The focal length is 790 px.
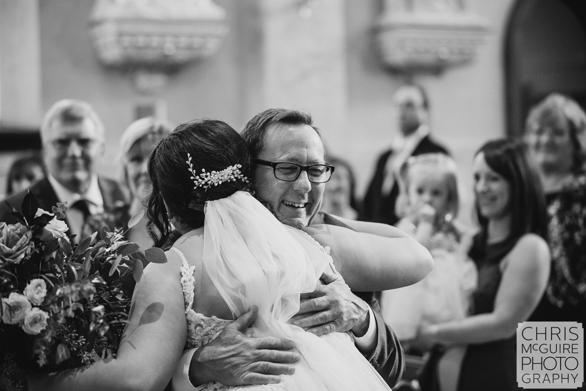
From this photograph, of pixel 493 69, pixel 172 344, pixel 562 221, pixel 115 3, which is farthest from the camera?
pixel 493 69

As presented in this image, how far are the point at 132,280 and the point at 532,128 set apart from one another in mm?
3110

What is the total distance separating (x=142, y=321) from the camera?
1.99 m

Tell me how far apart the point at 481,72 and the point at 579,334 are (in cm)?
561

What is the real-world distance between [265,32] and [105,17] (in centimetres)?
147

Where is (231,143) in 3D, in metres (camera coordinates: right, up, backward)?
(-0.17, 0.15, -2.21)

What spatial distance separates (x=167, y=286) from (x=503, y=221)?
2.13 meters

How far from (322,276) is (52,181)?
7.52ft

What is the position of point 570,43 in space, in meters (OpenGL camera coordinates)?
(3.13, 1.71, -8.90)

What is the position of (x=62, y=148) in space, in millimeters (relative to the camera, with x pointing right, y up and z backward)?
(-1184, 240, -4051)

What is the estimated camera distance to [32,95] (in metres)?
6.85

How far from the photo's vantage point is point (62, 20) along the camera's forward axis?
23.6 feet

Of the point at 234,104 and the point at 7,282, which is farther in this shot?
the point at 234,104

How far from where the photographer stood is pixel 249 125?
2.34 m

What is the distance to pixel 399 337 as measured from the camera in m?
3.64

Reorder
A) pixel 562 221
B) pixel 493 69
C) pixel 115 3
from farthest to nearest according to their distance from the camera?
pixel 493 69 → pixel 115 3 → pixel 562 221

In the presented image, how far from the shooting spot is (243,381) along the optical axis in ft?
6.59

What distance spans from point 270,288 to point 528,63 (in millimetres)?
7303

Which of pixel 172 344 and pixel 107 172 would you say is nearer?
pixel 172 344

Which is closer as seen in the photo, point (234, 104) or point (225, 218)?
point (225, 218)

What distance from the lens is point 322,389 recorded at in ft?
6.57

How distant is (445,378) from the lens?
3564 mm

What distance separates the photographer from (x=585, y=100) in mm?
8734
